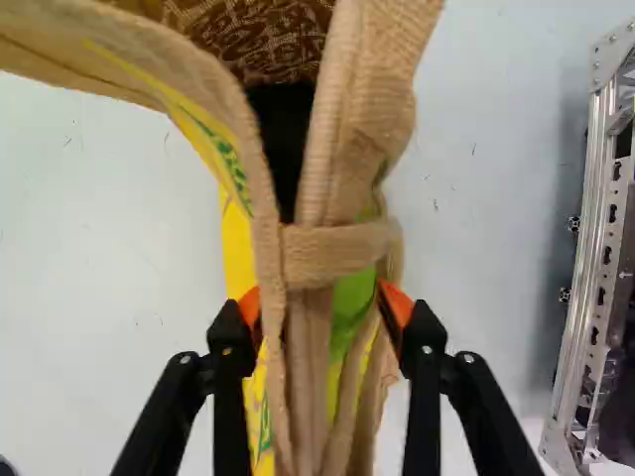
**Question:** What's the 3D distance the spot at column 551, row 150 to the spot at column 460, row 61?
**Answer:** Roughly 18.5 cm.

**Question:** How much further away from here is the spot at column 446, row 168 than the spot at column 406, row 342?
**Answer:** About 21.8 cm.

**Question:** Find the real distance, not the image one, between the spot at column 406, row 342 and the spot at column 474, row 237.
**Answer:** Estimated: 29.5 cm.

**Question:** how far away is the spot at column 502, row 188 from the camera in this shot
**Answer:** Depth: 34.8 cm.

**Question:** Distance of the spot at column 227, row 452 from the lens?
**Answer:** Depth: 8.1 cm.

